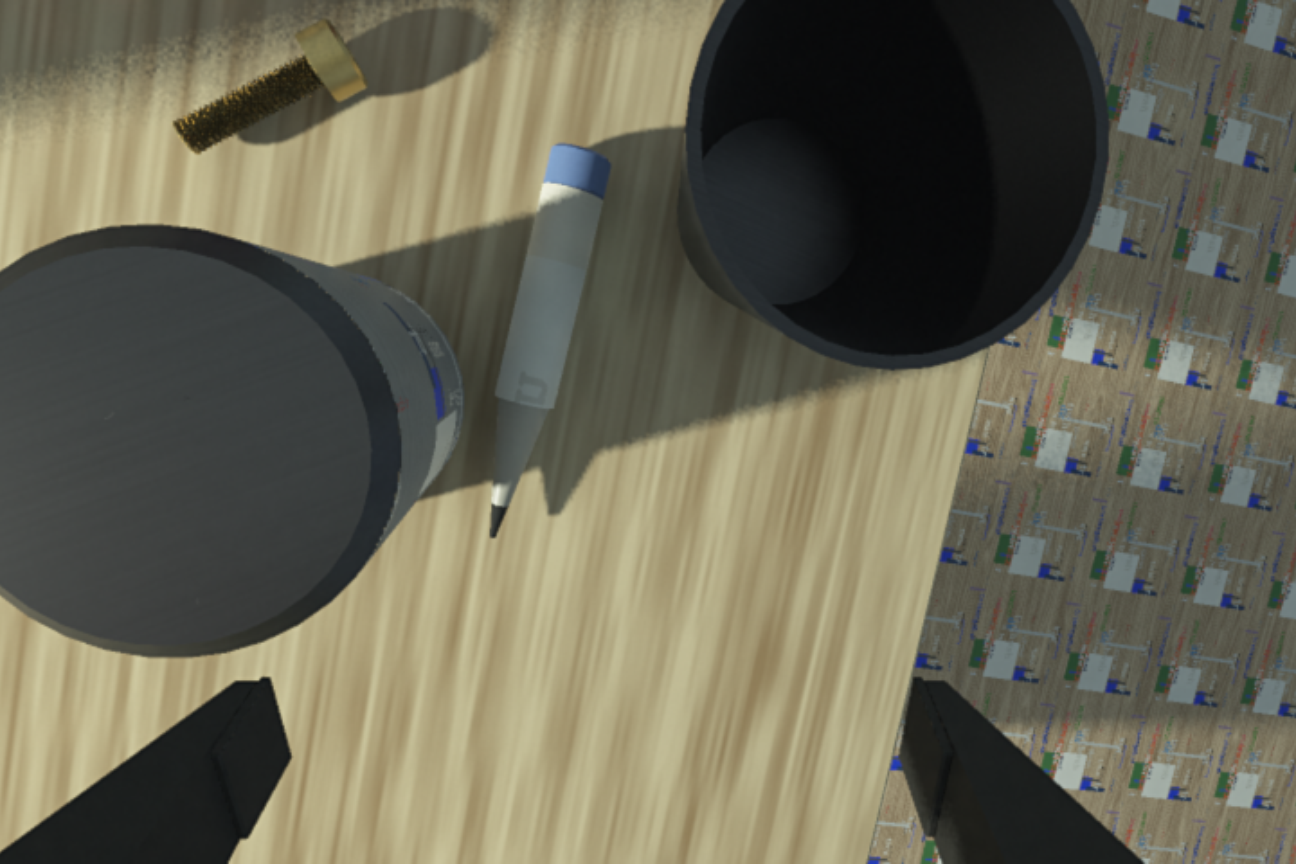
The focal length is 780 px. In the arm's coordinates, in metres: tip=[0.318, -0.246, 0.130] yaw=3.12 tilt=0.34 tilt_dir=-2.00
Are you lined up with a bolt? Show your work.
Bolt: at (276, 89)
Going straight down, the gripper lands at: (573, 516)
Error right in the image ≈ -0.080 m
Error up in the image ≈ 0.123 m
Image right, in the arm's axes = (cos(yaw), sin(yaw)) = (cos(3.12), sin(3.12)) = (-1.000, 0.022)
Image up, in the arm's axes = (-sin(yaw), cos(yaw)) = (-0.022, -1.000)
Move = error right · image right + error up · image up = -0.080 · (-1.000, 0.022) + 0.123 · (-0.022, -1.000) = (0.077, -0.125) m
Goal = tip + move = (0.318, -0.246) + (0.077, -0.125) = (0.395, -0.371) m
Distance to move = √(0.077² + (-0.125)²) = 0.147 m
Lined up (within 0.02 m)? 0.147 ≥ 0.02, so no
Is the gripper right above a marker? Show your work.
Marker: at (544, 310)
Going straight down, the gripper lands at: (573, 516)
Error right in the image ≈ -0.008 m
Error up in the image ≈ 0.065 m
Image right, in the arm's axes = (cos(yaw), sin(yaw)) = (cos(3.12), sin(3.12)) = (-1.000, 0.022)
Image up, in the arm's axes = (-sin(yaw), cos(yaw)) = (-0.022, -1.000)
Move = error right · image right + error up · image up = -0.008 · (-1.000, 0.022) + 0.065 · (-0.022, -1.000) = (0.007, -0.065) m
Goal = tip + move = (0.318, -0.246) + (0.007, -0.065) = (0.325, -0.311) m
Distance to move = √(0.007² + (-0.065)²) = 0.065 m
Lined up (within 0.02 m)? 0.065 ≥ 0.02, so no
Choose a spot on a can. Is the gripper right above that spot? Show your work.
Can: at (180, 434)
Going straight down, the gripper lands at: (573, 516)
Error right in the image ≈ -0.067 m
Error up in the image ≈ 0.042 m
Image right, in the arm's axes = (cos(yaw), sin(yaw)) = (cos(3.12), sin(3.12)) = (-1.000, 0.022)
Image up, in the arm's axes = (-sin(yaw), cos(yaw)) = (-0.022, -1.000)
Move = error right · image right + error up · image up = -0.067 · (-1.000, 0.022) + 0.042 · (-0.022, -1.000) = (0.066, -0.043) m
Goal = tip + move = (0.318, -0.246) + (0.066, -0.043) = (0.384, -0.289) m
Distance to move = √(0.066² + (-0.043)²) = 0.079 m
Lined up (within 0.02 m)? 0.079 ≥ 0.02, so no
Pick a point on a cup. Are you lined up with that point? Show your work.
Cup: at (891, 170)
Going straight down, the gripper lands at: (573, 516)
Error right in the image ≈ 0.094 m
Error up in the image ≈ 0.108 m
Image right, in the arm's axes = (cos(yaw), sin(yaw)) = (cos(3.12), sin(3.12)) = (-1.000, 0.022)
Image up, in the arm's axes = (-sin(yaw), cos(yaw)) = (-0.022, -1.000)
Move = error right · image right + error up · image up = 0.094 · (-1.000, 0.022) + 0.108 · (-0.022, -1.000) = (-0.096, -0.106) m
Goal = tip + move = (0.318, -0.246) + (-0.096, -0.106) = (0.222, -0.352) m
Distance to move = √((-0.096)² + (-0.106)²) = 0.143 m
Lined up (within 0.02 m)? 0.143 ≥ 0.02, so no
